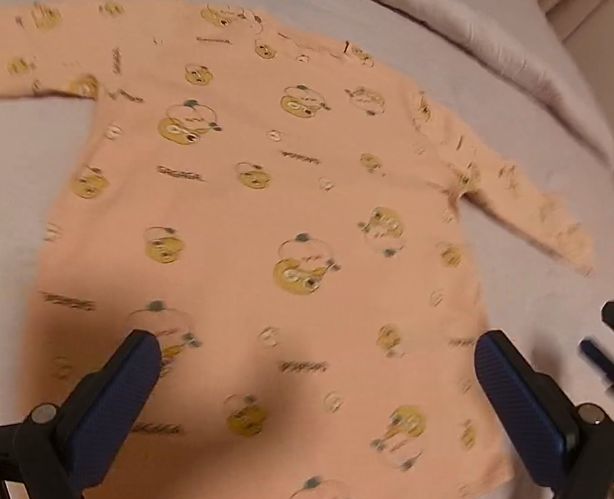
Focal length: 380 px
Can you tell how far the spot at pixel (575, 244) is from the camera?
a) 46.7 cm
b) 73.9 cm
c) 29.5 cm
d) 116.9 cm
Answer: a) 46.7 cm
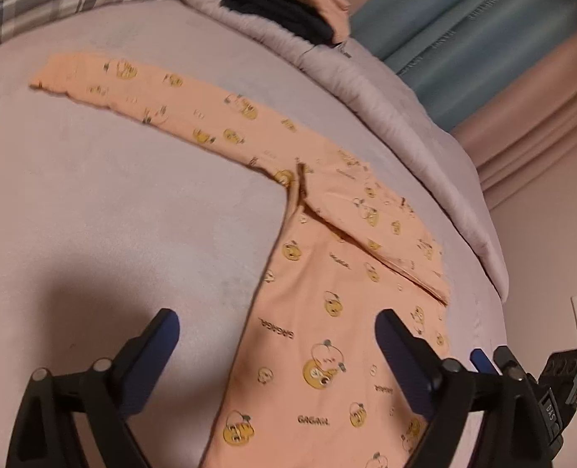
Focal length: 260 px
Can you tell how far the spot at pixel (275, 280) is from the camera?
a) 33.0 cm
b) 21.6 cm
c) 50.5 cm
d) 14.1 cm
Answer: b) 21.6 cm
